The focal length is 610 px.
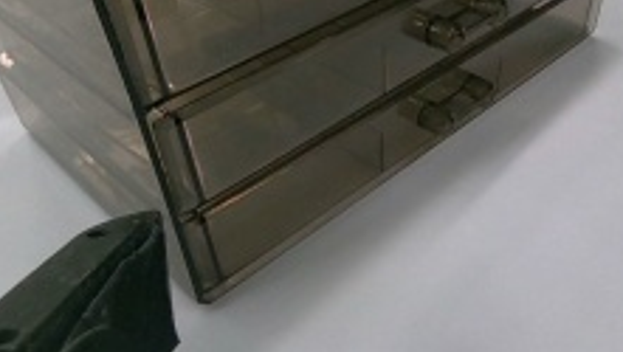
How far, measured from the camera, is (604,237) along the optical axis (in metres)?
0.200

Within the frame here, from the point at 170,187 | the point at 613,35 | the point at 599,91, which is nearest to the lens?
the point at 170,187

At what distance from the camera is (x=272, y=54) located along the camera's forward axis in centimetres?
16.8

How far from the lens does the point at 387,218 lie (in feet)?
0.702

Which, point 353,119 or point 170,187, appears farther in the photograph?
point 353,119

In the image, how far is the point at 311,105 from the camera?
0.606ft

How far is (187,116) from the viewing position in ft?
0.519

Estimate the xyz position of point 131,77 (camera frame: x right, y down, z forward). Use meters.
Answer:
(-0.041, -0.023, 0.146)

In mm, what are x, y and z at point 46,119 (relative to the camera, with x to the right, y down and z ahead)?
(-94, -20, 226)

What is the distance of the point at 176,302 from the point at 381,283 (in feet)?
0.213

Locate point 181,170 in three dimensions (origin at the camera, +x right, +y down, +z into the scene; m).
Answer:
(-0.034, -0.001, 0.165)

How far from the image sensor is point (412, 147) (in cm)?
23.0

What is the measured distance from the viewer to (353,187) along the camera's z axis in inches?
8.49

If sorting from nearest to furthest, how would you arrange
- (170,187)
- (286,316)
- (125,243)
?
(125,243), (170,187), (286,316)

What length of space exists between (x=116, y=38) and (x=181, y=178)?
0.041 m

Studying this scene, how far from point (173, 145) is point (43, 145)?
0.114m

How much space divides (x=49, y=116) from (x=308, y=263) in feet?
0.341

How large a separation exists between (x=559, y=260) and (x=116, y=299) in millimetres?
157

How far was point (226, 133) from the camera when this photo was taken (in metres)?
0.169

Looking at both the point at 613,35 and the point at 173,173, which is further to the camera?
the point at 613,35

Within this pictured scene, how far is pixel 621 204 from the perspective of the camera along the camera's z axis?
0.693 feet

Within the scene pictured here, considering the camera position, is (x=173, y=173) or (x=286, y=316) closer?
(x=173, y=173)

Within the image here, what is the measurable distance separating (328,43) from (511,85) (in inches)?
4.63
